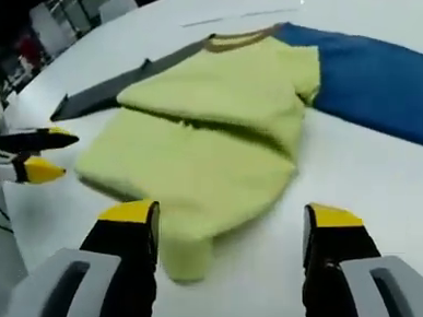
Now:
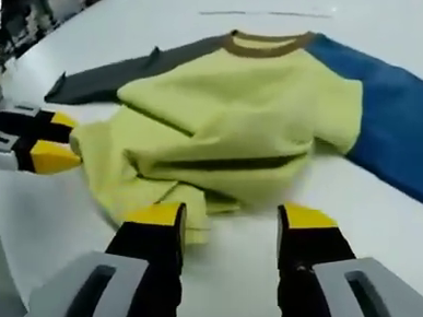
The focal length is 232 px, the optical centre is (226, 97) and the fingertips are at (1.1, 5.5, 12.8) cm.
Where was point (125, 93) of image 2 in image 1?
[123, 97]
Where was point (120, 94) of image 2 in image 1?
[119, 99]
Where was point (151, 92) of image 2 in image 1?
[145, 93]
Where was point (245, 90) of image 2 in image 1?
[226, 76]
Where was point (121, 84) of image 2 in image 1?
[119, 91]
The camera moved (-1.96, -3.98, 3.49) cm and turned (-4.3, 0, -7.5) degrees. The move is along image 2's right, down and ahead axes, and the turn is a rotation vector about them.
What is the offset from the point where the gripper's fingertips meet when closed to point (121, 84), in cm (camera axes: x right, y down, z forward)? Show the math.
In image 1: (119, 91)
Lens distortion: small
Without the rotation = (119, 91) rotated by (4.3, 0, 7.5) degrees = (121, 60)
Shift in y = 60 - 84 = -24 px
Pixels from centre = 60 - 97 = -37 px
Depth = (focal length * move down - pixels from centre * move ahead) / shift = (232 * (-3.98) - (-37) * 3.49) / (-24) = (-923.36 - (-129.13)) / (-24) = -794.23 / (-24) = 33.1 cm
Right of the camera: about -16.0 cm
Down from the camera: about -2.0 cm
Offset = (right, down, depth) - fingertips = (-16.0, -2.0, 33.1) - (1.1, 5.5, 12.8) = (-17.1, -7.5, 20.3) cm
Between the fingers? no
